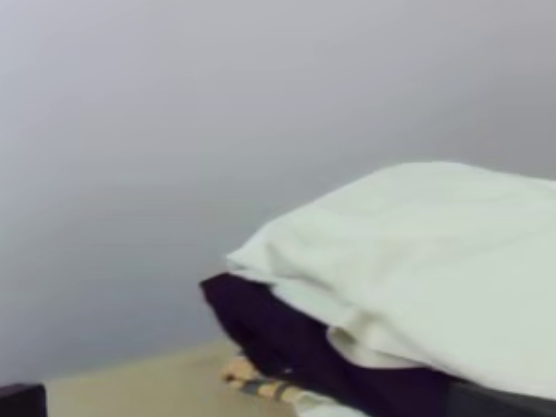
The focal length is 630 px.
Input: Quick one: depth of the spot at pixel (x=514, y=103)?
[A] 56 inches [B] 26 inches
Output: B
Input: Find the depth of the spot at pixel (x=438, y=127).
[A] 95 inches [B] 49 inches [C] 13 inches [D] 25 inches
Output: D
Input: Depth to the spot at pixel (x=0, y=158), please.
[A] 5 inches [B] 8 inches [C] 14 inches [D] 24 inches
Output: D
